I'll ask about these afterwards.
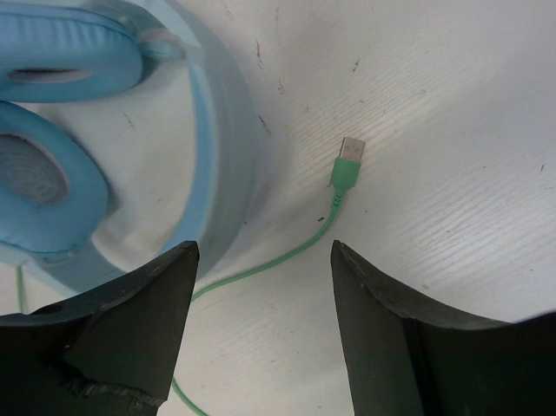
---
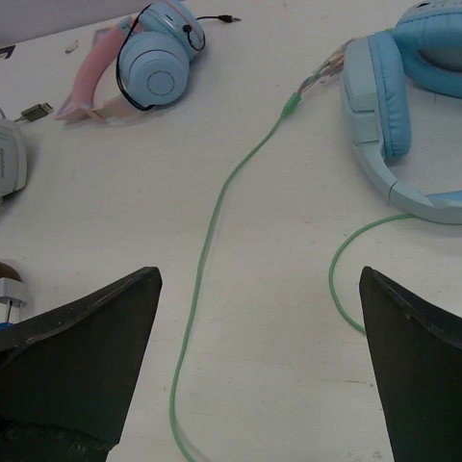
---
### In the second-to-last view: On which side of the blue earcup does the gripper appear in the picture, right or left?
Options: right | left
right

